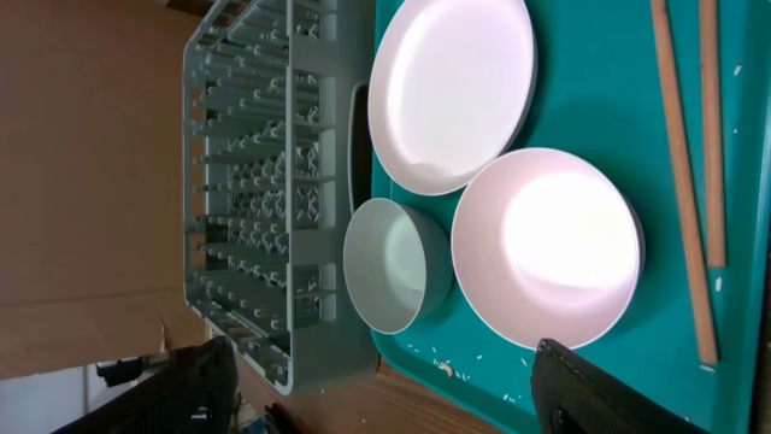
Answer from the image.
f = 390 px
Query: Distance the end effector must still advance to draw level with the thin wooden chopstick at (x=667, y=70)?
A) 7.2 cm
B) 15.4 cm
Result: B
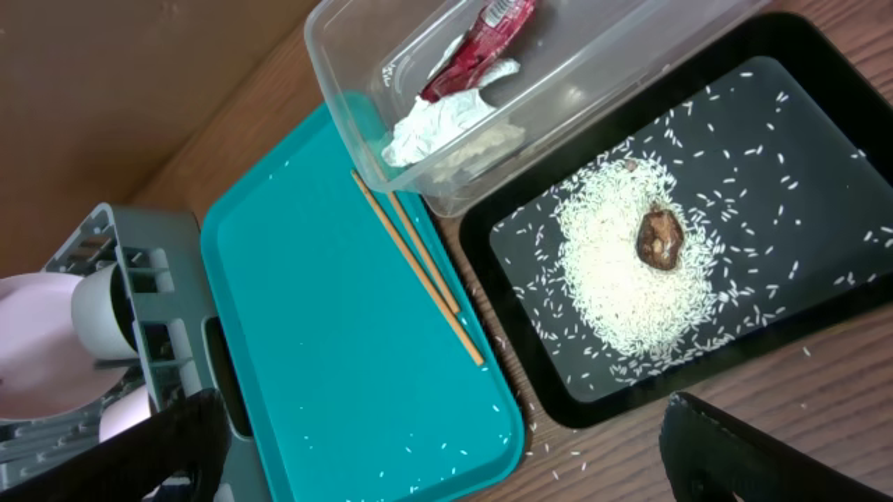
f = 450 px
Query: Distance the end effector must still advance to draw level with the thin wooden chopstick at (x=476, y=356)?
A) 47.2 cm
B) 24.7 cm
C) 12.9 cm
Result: B
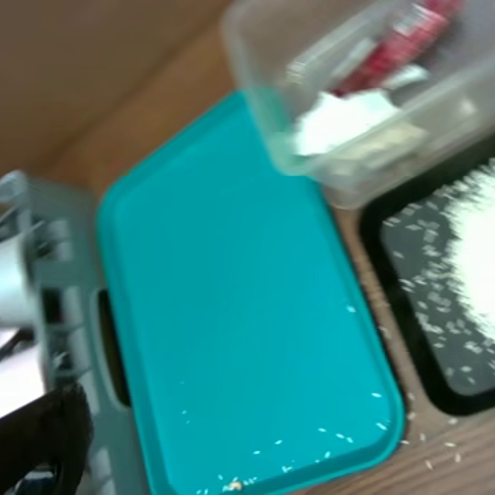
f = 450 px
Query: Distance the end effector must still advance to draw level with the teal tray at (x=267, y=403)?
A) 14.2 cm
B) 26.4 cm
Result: B
